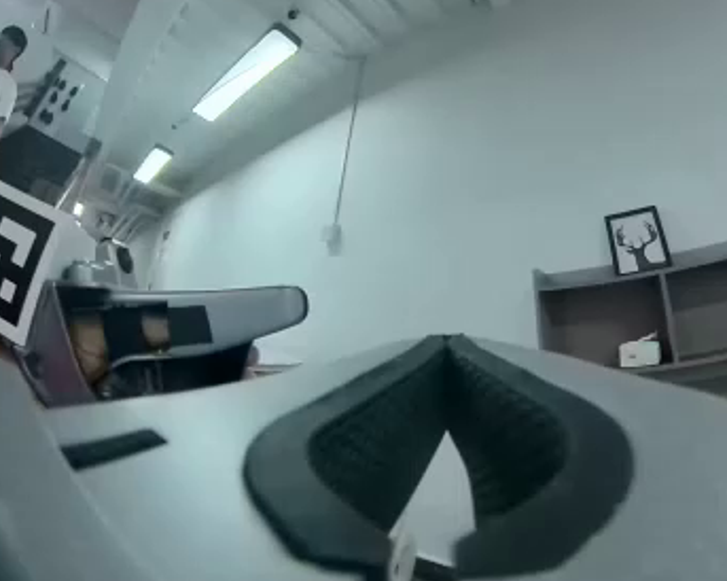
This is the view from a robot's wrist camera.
Along the viewing direction, how far away is point column 160, row 215?
Around 478 centimeters

Tell me how far it is between point column 628, row 102 and point column 202, row 225.
Around 345 centimeters

What is the Euclidean distance between point column 249, row 138 and point column 160, row 215?
Around 286 centimeters

Point column 202, row 225 is how far from the camera?
Around 311 centimeters

Quick one: depth of point column 335, row 350?
Around 145 centimeters

